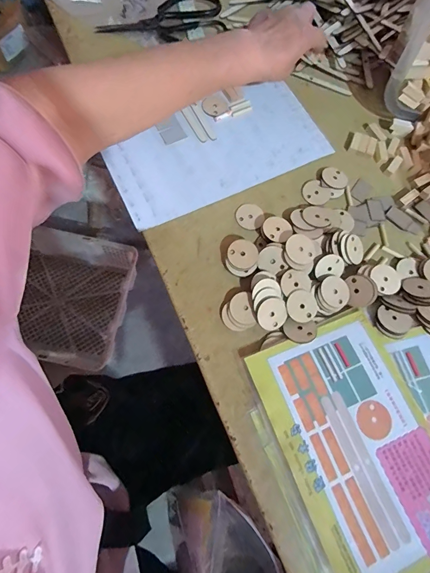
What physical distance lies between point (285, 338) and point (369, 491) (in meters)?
0.146

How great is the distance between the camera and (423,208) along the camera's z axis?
41.9 cm

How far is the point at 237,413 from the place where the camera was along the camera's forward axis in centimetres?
34.1

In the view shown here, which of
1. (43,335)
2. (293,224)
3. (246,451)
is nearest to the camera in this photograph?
(246,451)

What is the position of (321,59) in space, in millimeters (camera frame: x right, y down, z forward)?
(160, -341, 476)

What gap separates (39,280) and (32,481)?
37.71 inches

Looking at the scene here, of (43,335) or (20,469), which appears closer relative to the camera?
(20,469)

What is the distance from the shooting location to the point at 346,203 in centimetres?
41.3

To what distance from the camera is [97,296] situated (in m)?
1.111

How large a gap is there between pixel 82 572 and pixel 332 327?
31.0cm

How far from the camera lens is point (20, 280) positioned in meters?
0.257

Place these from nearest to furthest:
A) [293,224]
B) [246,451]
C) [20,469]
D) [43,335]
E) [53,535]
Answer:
[20,469], [53,535], [246,451], [293,224], [43,335]

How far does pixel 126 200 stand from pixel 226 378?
0.746 feet

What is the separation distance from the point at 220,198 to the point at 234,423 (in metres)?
0.250

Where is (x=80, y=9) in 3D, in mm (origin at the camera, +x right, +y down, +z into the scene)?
(-202, -418, 466)

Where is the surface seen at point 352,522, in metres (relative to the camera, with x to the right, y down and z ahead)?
(0.117, 0.199, 0.308)

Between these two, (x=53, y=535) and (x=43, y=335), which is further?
(x=43, y=335)

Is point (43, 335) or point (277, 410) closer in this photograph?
point (277, 410)

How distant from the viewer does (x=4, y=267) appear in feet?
0.777

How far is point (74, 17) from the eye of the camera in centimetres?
46.2

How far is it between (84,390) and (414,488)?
0.386 m

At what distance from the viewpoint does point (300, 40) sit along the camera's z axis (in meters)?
0.369

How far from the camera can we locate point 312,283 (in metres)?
0.366
